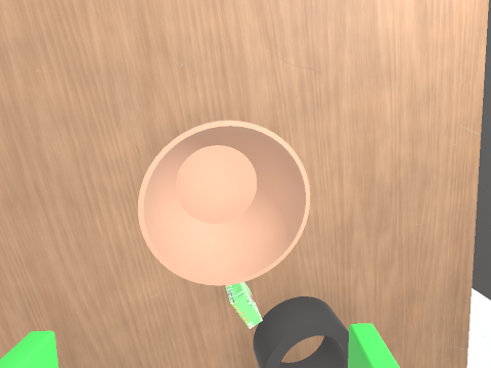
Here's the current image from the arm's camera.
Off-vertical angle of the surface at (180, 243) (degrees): 21
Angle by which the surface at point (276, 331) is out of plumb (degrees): 0
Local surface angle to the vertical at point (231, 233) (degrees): 32
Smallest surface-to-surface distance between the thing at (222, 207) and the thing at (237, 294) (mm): 23
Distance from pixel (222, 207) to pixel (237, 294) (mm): 83
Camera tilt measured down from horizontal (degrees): 70
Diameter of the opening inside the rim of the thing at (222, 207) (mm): 127
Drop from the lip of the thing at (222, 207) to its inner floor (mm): 66
